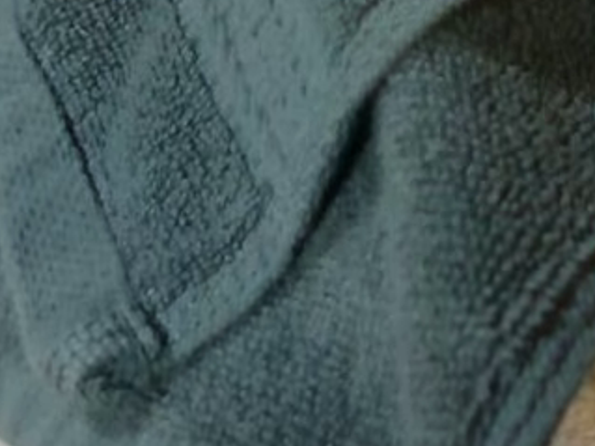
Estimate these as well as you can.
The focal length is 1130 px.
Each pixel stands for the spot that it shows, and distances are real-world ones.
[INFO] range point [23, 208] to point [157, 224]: 26 millimeters
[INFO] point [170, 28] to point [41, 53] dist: 23 millimeters
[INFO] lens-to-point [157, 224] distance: 164 millimeters
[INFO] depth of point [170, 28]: 167 millimeters
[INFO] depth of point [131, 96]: 170 millimeters
